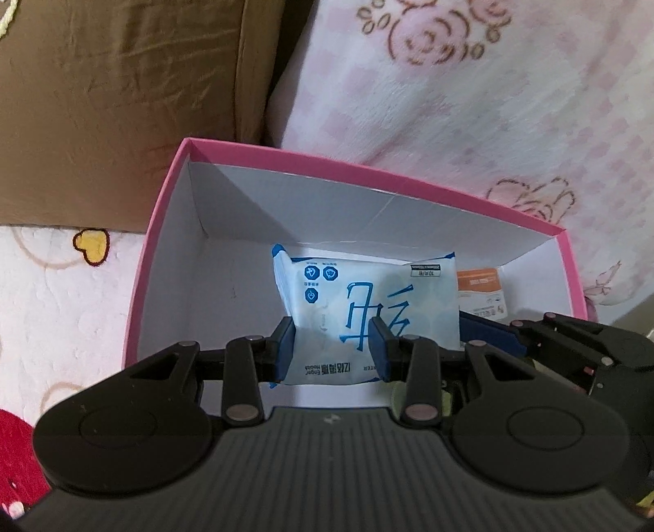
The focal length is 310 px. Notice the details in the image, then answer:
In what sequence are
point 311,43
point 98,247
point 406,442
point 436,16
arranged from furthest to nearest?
1. point 98,247
2. point 311,43
3. point 436,16
4. point 406,442

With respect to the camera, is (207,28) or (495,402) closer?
(495,402)

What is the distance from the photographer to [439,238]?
220 mm

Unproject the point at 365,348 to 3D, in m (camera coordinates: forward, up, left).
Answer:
(0.146, -0.048, -0.018)

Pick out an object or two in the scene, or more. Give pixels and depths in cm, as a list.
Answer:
- blue-and-white wipes pack (368, 311): 15.1 cm
- pink box (157, 254): 12.1 cm

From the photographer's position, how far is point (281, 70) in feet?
0.560

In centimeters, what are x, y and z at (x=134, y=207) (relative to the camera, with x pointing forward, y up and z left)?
(17.5, 3.1, 13.3)

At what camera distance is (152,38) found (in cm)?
9.1

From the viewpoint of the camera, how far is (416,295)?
162 mm

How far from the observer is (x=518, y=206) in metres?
0.197

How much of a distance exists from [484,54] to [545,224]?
0.481ft

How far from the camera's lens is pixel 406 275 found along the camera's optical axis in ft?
0.532

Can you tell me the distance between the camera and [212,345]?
0.198m

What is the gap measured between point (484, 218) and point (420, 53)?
0.398 ft

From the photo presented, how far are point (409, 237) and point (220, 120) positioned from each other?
15.2 cm

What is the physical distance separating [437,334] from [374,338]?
5.3 centimetres

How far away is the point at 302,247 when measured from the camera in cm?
24.3

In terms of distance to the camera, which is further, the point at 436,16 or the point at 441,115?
the point at 441,115
